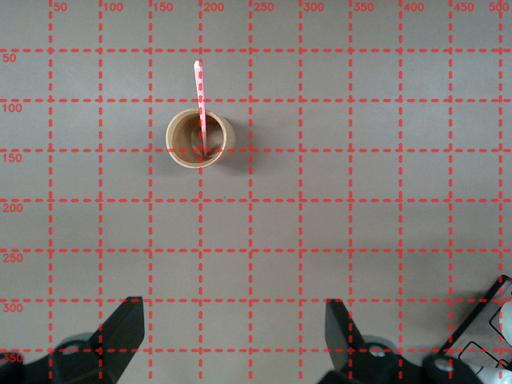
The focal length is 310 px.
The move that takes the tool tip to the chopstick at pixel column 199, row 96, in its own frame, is 5.7 cm to the left, 15.1 cm up and 22.6 cm forward.
